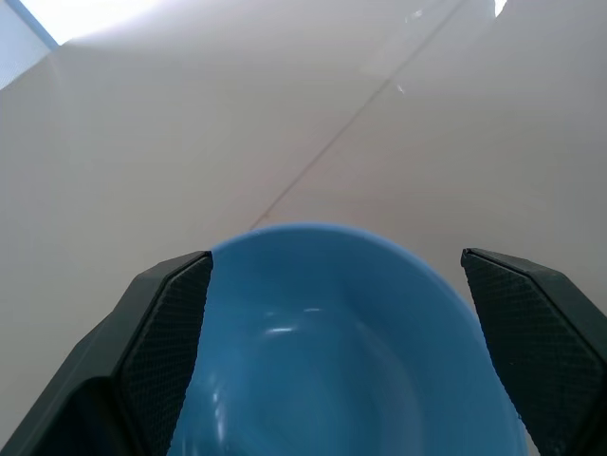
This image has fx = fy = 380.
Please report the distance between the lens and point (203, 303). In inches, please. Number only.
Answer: 3.7
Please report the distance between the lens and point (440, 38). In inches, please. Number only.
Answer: 10.9
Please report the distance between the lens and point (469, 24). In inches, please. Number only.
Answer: 10.9
